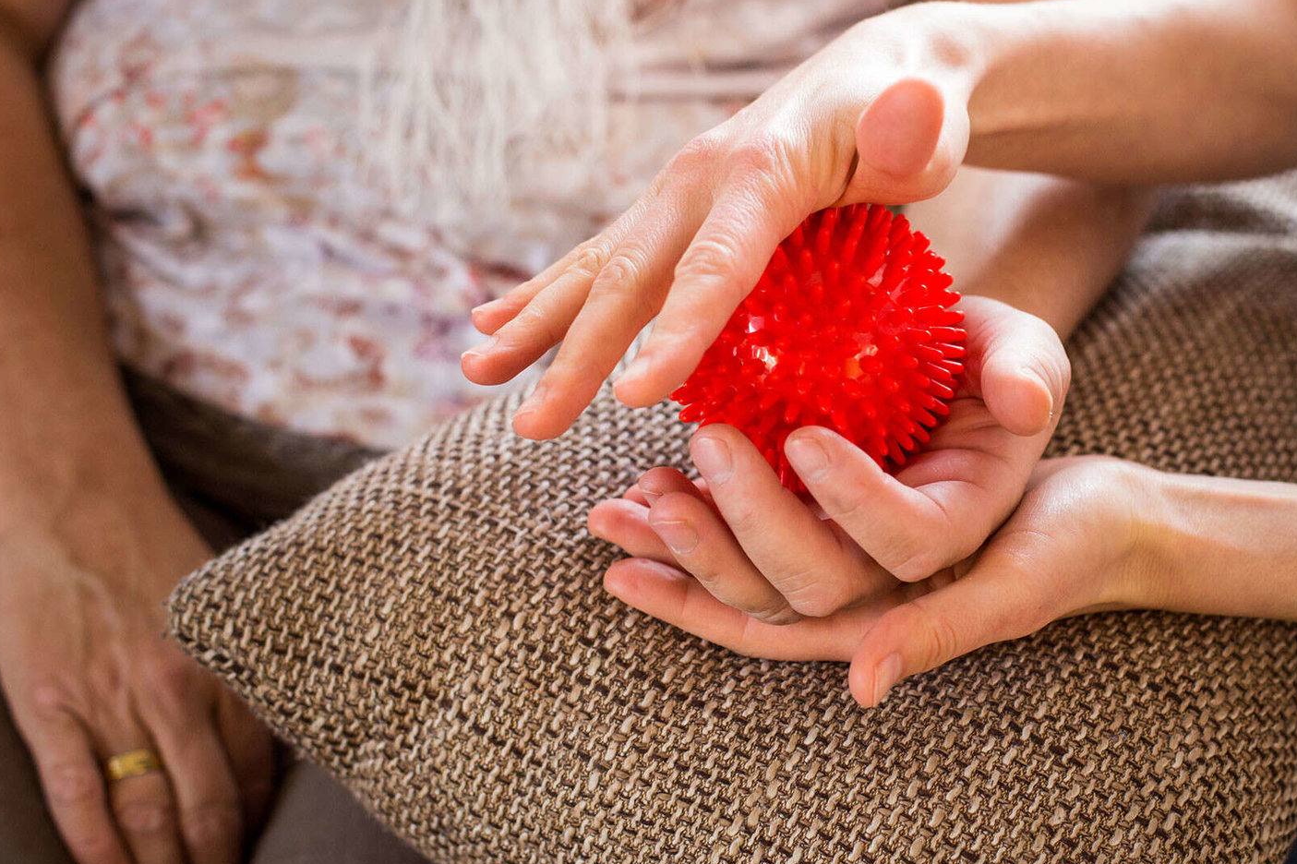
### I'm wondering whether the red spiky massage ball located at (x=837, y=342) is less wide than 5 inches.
yes

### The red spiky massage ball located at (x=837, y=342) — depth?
The depth is 14 inches.

